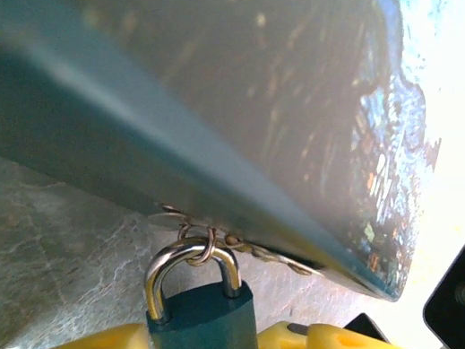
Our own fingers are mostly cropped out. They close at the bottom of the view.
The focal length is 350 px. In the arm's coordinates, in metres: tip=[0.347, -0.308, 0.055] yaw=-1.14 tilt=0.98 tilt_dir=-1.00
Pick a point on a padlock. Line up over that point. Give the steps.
Padlock: pixel (203, 326)
Spot straight below the gripper: (121, 293)
Error right in the picture ≈ -0.009 m (measured parallel to the ground, though from here the point appears right of the landing spot)
Error up in the picture ≈ 0.011 m (measured parallel to the ground, though from here the point appears below the landing spot)
Picture right, in the arm's axes = (cos(yaw), sin(yaw)) = (cos(-1.14), sin(-1.14)) = (0.418, -0.909)
Picture up, in the arm's axes = (-sin(yaw), cos(yaw)) = (0.909, 0.418)
Move = error right · picture right + error up · picture up = -0.009 · (0.418, -0.909) + 0.011 · (0.909, 0.418) = (0.006, 0.013) m
Goal = tip + move = (0.347, -0.308) + (0.006, 0.013) = (0.353, -0.295) m
Distance to move = √(0.006² + 0.013²) = 0.014 m
Already lined up (within 0.02 m)? 0.014 < 0.02, so yes
